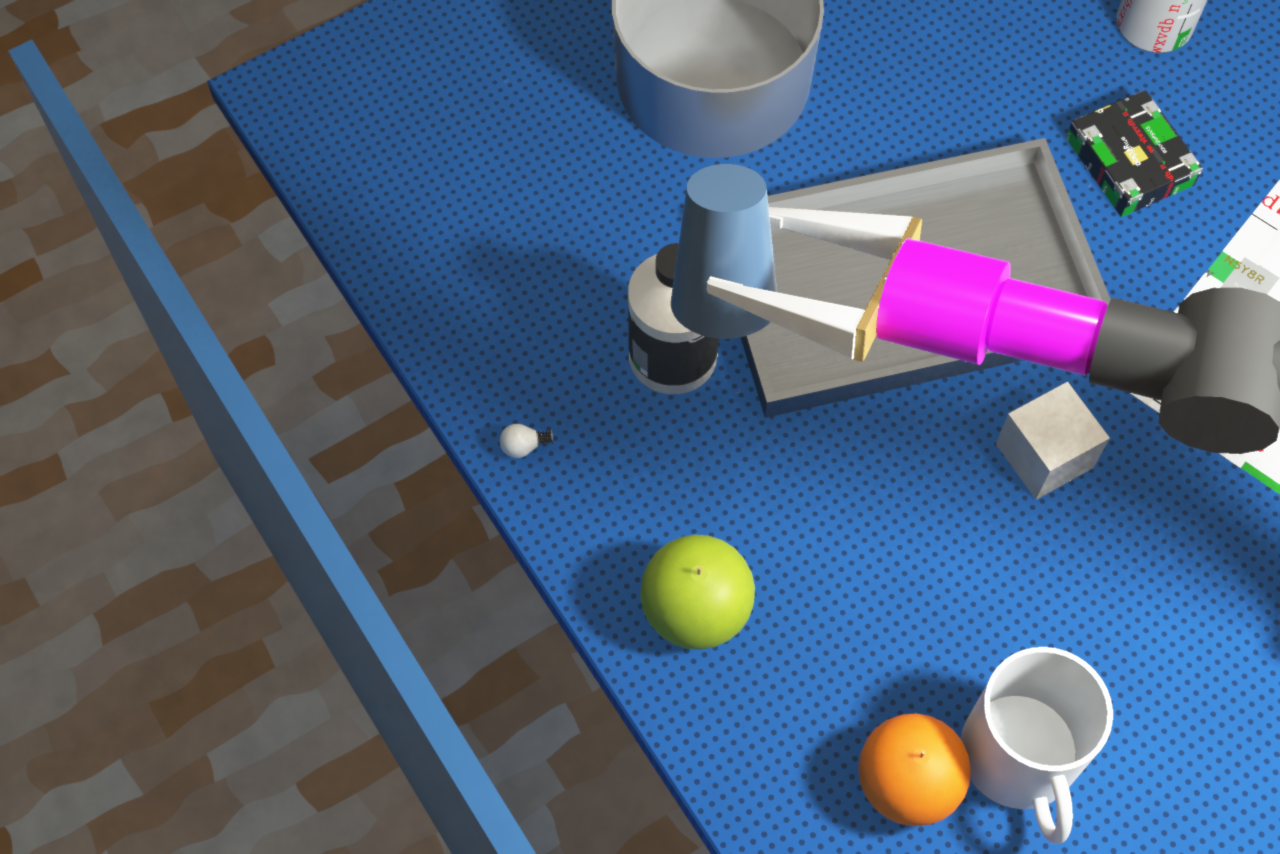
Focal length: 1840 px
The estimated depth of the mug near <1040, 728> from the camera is 1.31m.
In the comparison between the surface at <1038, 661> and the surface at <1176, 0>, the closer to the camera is the surface at <1038, 661>.
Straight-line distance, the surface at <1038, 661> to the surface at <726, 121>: 0.50m.
